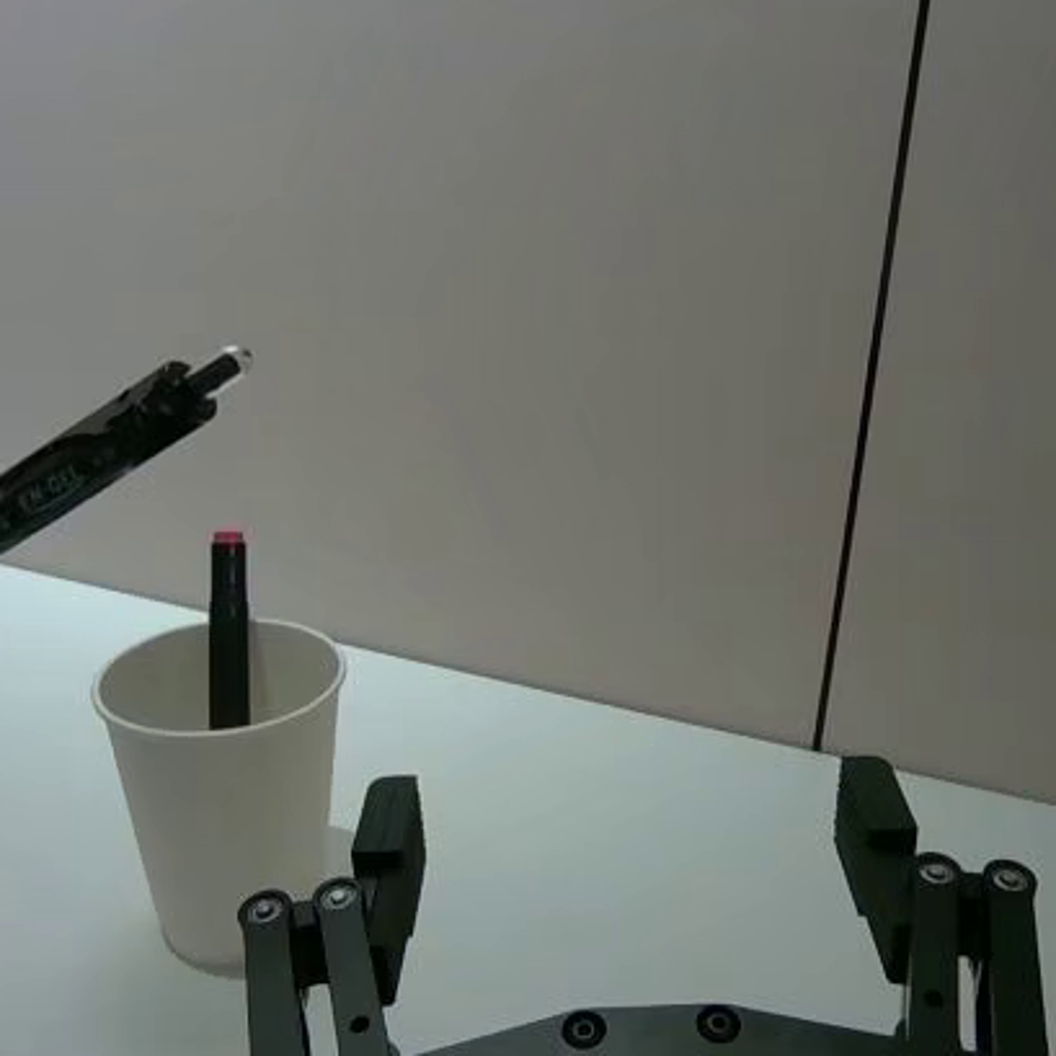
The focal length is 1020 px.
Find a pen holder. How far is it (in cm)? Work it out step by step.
Location: (231, 783)
Edges: (132, 822), (332, 764)
Size in pixels = √((332 - 132)² + (822 - 764)²) = 208 px
True size ≈ 7.3 cm
Distance from the camera = focal length × true size / size in pixels = 1020 × 7.3 / 208 = 35.8 cm
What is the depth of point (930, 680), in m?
0.516
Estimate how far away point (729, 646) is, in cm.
55.0
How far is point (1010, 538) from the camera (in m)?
0.479
